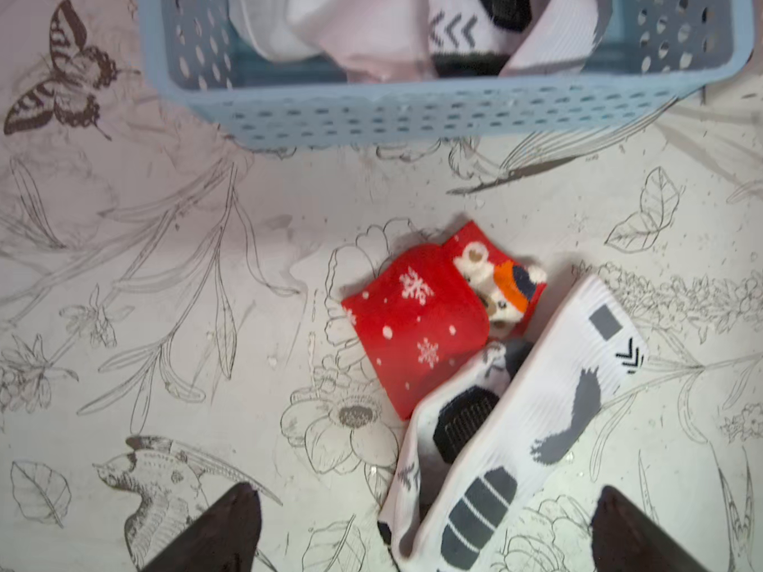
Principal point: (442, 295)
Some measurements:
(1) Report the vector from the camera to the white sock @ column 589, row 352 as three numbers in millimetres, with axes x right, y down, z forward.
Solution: (110, 37, 255)
